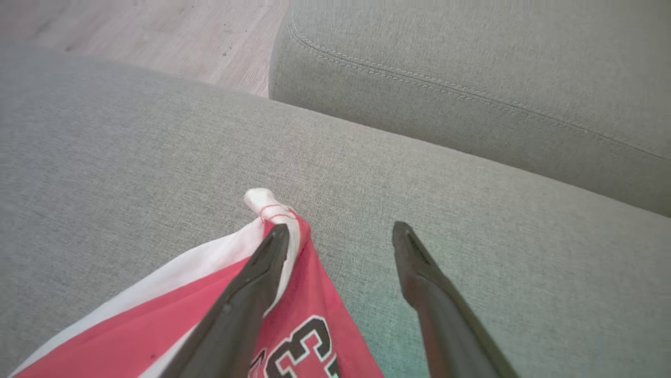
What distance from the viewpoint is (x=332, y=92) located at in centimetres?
29.9

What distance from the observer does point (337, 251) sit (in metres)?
0.151

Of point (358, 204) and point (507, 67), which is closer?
point (358, 204)

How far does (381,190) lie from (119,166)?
0.576ft

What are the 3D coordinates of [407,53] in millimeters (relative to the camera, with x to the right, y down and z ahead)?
(75, -163, 267)

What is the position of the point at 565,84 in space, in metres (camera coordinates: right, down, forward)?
(0.234, -0.127, 0.253)

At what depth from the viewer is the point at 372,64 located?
0.897 feet

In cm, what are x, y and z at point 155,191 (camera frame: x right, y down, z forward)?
(-11.4, -1.1, 16.1)

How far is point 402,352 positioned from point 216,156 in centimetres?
16.6

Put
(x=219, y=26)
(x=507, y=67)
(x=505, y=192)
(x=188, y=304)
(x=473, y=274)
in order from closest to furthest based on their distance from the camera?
(x=188, y=304) < (x=473, y=274) < (x=505, y=192) < (x=507, y=67) < (x=219, y=26)

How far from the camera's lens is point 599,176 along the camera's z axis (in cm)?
27.4

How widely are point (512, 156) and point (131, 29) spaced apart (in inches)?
42.59

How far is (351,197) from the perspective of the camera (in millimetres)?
170

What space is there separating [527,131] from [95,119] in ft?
1.280

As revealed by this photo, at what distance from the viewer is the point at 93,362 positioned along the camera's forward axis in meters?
0.101

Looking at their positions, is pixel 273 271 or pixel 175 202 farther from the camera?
pixel 175 202

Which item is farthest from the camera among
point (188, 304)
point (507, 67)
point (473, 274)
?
point (507, 67)

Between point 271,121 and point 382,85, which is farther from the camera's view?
point 382,85

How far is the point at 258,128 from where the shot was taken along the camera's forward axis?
19.5 cm

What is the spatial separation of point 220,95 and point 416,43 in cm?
20.3

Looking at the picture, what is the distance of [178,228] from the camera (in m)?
0.151

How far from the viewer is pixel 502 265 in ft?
0.510

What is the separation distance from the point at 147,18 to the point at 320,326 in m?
1.109
